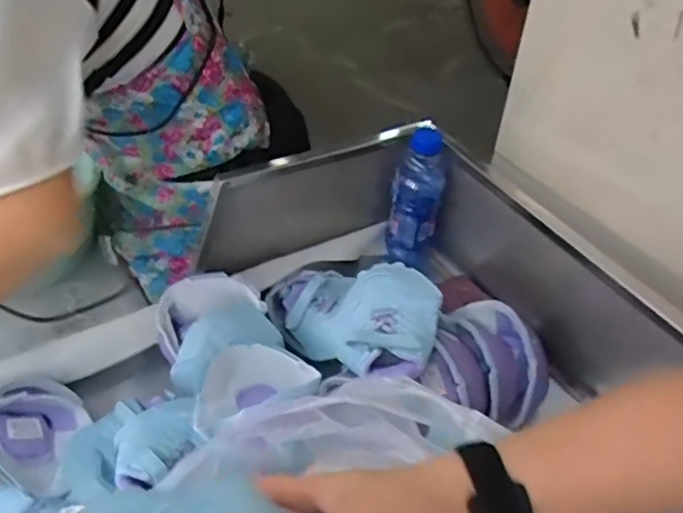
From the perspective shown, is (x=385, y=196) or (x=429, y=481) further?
(x=385, y=196)

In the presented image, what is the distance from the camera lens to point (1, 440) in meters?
0.606

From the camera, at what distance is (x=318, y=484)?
340 millimetres

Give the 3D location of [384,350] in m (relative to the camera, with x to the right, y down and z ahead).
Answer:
(0.045, 0.099, 0.632)

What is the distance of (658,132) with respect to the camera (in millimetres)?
603

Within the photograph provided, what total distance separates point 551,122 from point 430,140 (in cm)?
15.7

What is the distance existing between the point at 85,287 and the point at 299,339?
33.6 centimetres

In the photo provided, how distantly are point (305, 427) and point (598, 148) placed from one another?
1.414ft

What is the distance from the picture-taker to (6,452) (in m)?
0.599

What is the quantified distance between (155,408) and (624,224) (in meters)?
0.542

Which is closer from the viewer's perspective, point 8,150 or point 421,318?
point 8,150

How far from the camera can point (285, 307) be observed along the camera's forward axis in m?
0.778

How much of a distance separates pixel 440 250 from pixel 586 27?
15.54 inches

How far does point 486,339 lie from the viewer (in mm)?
715

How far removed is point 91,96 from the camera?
0.695 meters

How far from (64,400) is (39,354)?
8.3 centimetres

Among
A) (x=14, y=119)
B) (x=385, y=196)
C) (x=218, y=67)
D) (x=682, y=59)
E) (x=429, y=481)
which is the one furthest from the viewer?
(x=385, y=196)

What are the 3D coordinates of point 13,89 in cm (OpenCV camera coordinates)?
(-27.1, -13.7, 49.5)

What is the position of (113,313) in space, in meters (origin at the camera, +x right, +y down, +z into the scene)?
(-0.318, 0.079, 0.833)

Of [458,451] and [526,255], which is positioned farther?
[526,255]

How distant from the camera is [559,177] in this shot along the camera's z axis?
0.731 meters

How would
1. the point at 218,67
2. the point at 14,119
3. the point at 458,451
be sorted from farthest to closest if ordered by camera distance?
the point at 218,67 > the point at 14,119 > the point at 458,451

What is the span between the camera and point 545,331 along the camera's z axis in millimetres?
781
